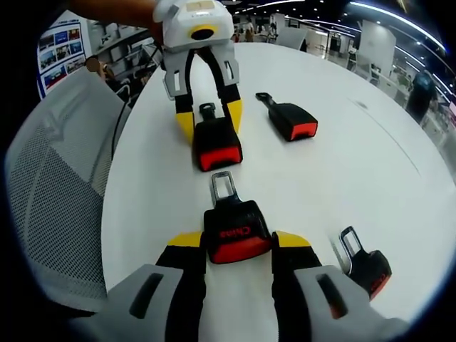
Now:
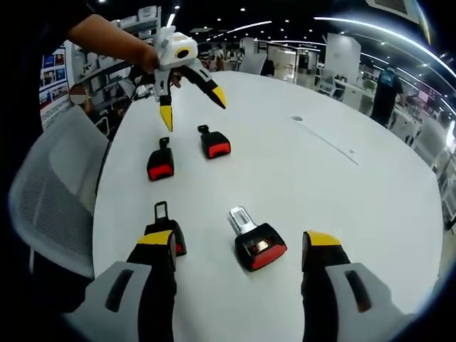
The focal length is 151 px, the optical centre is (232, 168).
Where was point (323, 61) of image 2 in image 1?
[357, 47]
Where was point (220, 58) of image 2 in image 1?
[250, 31]
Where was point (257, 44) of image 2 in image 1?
[288, 21]
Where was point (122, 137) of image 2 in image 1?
[147, 103]
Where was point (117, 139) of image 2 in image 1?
[140, 106]
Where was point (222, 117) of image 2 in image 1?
[282, 88]
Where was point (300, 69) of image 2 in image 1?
[331, 51]
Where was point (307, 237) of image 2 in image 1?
on the gripper
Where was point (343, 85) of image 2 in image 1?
[378, 76]
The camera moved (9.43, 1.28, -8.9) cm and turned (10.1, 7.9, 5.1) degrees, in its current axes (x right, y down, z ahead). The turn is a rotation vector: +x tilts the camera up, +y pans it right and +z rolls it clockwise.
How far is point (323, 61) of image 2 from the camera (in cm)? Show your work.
Match in image 1: (357, 47)
Lens distortion: too large to triangulate
Depth: about 311.6 cm
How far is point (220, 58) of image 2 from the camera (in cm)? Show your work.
Match in image 1: (250, 31)
Lens distortion: too large to triangulate
Depth: about 401.0 cm
